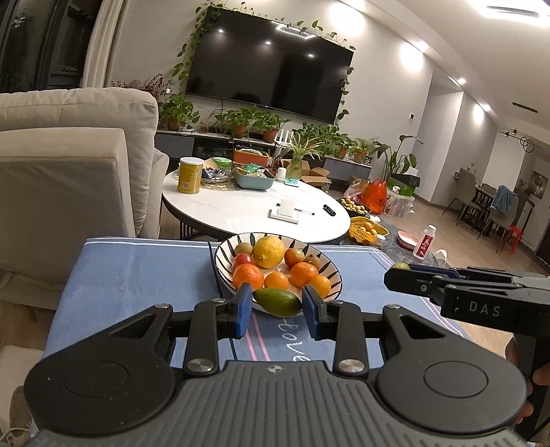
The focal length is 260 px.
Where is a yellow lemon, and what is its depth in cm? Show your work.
Location: (269, 252)
Edges: (252, 252), (284, 252)
Span in pixels = 284 - 252 = 32 px
Actual span ≈ 4.7 cm
Depth = focal length · actual span / span in pixels = 260 · 4.7 / 32 = 38.2 cm
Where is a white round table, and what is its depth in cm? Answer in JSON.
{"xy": [241, 210], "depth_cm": 86.1}
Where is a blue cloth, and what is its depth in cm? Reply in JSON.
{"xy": [138, 272], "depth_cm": 30.9}
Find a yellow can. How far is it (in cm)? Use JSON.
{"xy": [189, 175], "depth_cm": 85.3}
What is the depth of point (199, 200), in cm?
85.7
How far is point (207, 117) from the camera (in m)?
2.273
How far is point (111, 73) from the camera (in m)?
1.612
